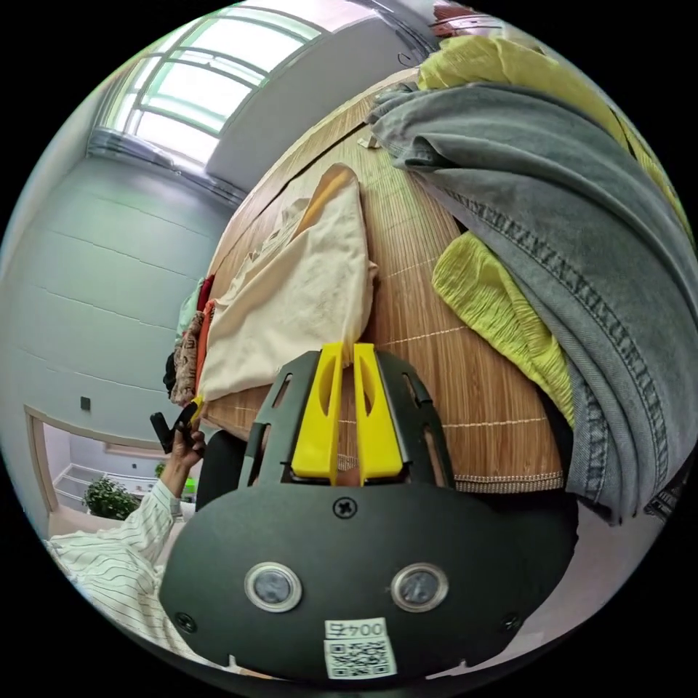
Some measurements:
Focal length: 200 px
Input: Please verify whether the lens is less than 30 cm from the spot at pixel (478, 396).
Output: Yes.
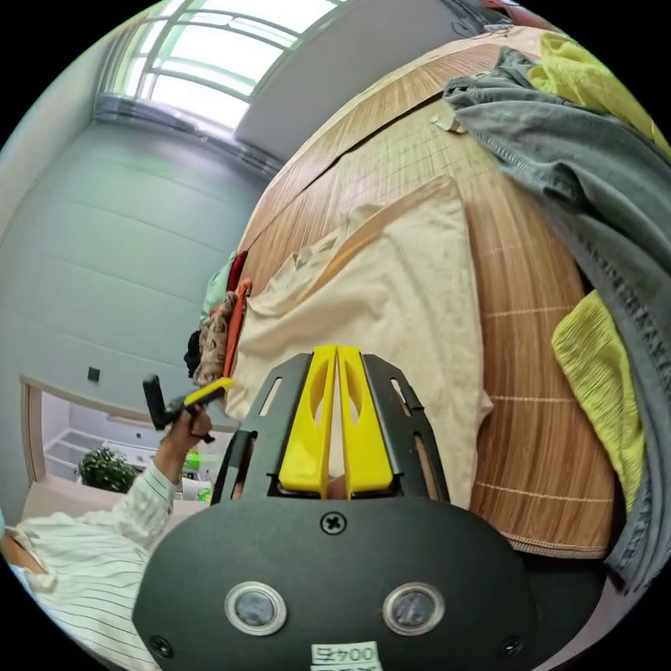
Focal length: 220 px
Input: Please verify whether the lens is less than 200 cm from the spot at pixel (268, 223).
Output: Yes.
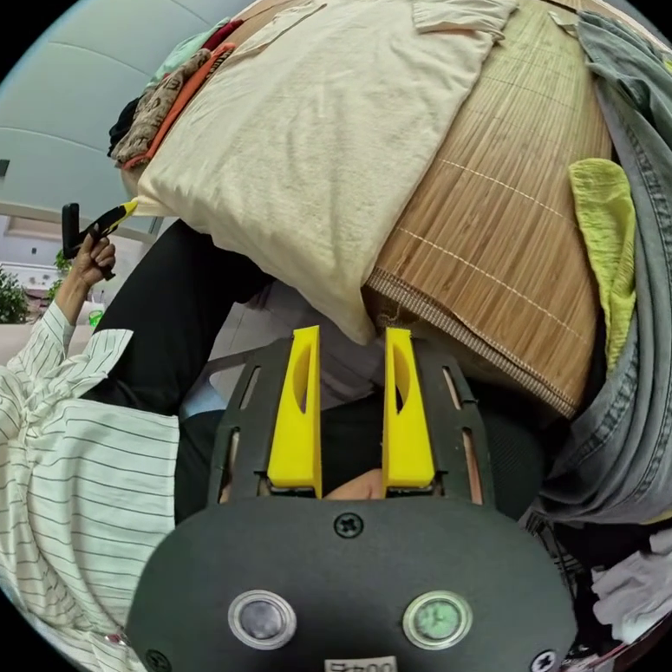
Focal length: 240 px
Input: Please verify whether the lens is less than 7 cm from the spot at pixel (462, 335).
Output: No.
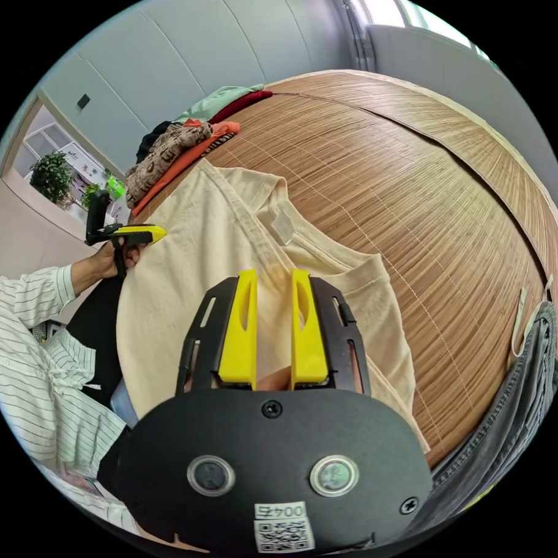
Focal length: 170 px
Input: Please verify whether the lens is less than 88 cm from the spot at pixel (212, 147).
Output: Yes.
